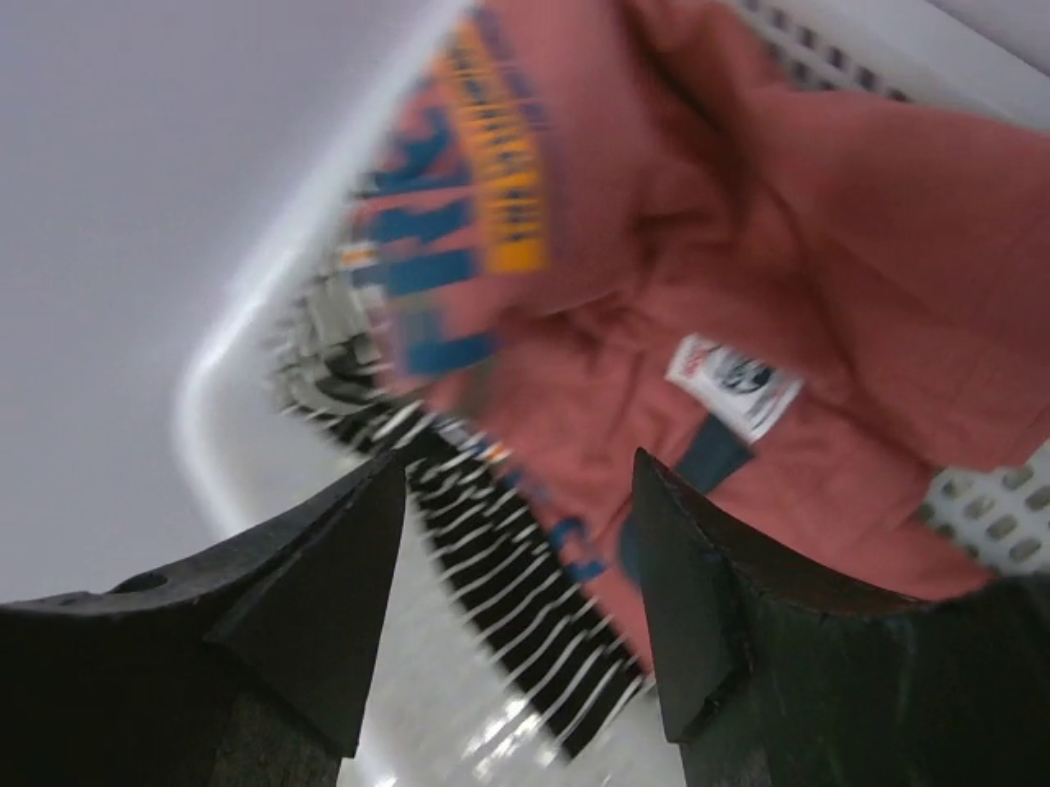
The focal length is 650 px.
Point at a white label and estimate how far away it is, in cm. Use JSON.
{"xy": [745, 392], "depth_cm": 22.6}
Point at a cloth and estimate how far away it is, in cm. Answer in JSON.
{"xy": [611, 184], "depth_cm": 19.0}
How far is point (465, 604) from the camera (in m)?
0.257
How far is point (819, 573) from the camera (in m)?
0.082
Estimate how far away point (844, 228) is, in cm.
18.4
